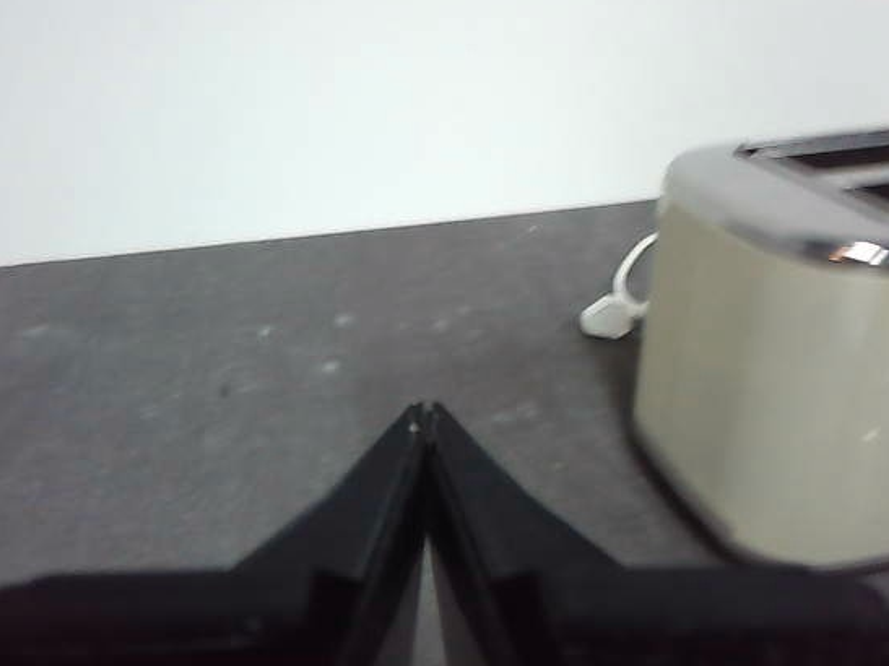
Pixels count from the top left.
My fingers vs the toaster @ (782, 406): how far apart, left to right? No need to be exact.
Looks like 15 cm right.
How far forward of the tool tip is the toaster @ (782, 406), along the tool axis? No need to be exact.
18 cm along the approach axis.
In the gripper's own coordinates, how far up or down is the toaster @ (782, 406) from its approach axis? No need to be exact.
Shift 9 cm down.
